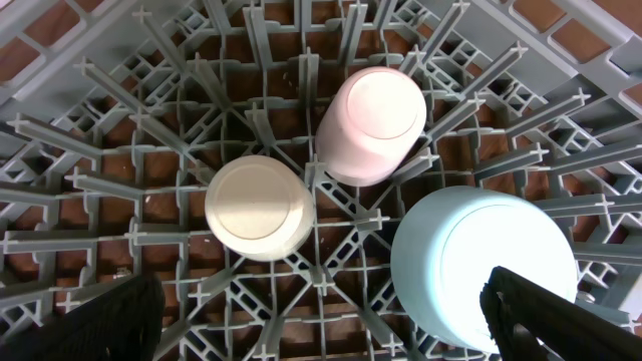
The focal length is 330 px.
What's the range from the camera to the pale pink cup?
20.1 centimeters
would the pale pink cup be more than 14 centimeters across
No
